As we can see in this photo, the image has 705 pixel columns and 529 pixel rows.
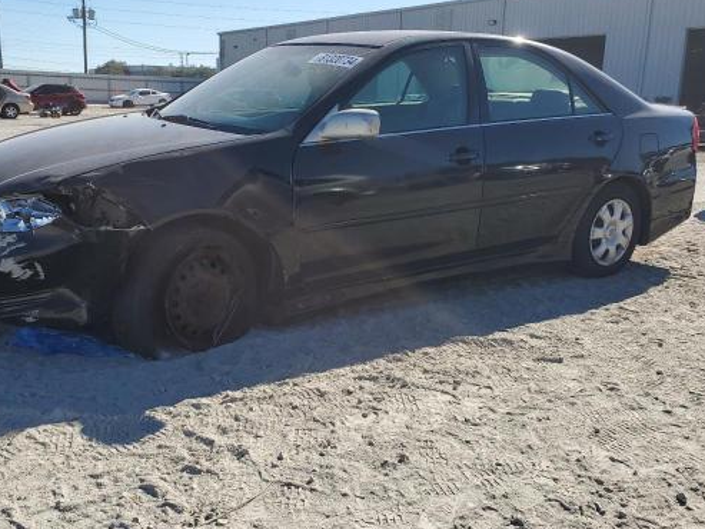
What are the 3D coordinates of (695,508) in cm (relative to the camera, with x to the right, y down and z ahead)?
(114, 81, 250)

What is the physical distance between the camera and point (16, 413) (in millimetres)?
2853

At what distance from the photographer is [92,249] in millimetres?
3150

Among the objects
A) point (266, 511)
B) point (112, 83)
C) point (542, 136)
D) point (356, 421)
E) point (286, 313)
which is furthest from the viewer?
point (112, 83)

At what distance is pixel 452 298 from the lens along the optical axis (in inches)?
184

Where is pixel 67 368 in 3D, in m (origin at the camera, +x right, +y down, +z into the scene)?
(-1.32, 0.48, 3.30)

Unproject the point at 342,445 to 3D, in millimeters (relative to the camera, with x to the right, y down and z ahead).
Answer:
(-40, 690, 2777)

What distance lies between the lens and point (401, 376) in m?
3.42

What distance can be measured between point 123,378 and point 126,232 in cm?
65

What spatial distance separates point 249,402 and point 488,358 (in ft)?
4.22

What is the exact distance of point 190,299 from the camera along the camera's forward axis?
136 inches

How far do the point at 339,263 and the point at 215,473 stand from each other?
1588 mm

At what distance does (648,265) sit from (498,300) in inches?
69.2

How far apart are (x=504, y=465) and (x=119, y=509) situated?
1361 mm

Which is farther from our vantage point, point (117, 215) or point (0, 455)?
point (117, 215)

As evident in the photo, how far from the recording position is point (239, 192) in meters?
3.47

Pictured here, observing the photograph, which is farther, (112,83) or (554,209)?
(112,83)

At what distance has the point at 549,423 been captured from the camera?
3.04 metres

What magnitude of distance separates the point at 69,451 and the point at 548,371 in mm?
2215

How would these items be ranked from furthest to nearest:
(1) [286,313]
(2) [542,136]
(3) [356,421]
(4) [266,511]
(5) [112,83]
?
(5) [112,83]
(2) [542,136]
(1) [286,313]
(3) [356,421]
(4) [266,511]

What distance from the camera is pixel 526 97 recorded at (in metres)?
4.72

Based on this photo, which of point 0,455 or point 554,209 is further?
point 554,209

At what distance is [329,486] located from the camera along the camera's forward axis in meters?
2.50
